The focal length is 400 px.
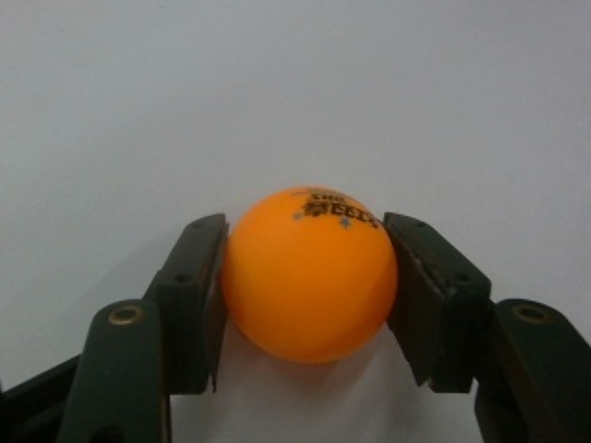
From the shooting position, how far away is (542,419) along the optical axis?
0.052 meters

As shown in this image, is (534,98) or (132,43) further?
(534,98)

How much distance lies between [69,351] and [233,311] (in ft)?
0.162

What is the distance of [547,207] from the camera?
14.7 cm

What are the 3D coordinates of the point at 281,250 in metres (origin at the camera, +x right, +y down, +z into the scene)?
(-0.002, 0.005, 0.068)

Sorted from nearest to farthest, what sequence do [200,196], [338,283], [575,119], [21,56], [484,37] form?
[338,283] < [200,196] < [21,56] < [575,119] < [484,37]

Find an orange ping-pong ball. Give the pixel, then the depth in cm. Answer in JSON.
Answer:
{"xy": [309, 285], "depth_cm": 6.7}

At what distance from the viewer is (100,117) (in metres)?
0.138

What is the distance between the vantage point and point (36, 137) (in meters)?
0.129

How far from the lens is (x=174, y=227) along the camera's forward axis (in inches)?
4.68

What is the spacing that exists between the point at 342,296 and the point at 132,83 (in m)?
0.125

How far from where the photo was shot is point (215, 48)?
0.168m

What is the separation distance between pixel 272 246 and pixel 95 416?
0.036 metres

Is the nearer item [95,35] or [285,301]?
[285,301]

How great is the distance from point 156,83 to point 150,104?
0.012 m

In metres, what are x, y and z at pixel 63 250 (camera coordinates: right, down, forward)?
(-0.066, 0.008, 0.109)

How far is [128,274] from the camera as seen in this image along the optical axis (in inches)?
4.28

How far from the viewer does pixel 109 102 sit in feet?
0.467
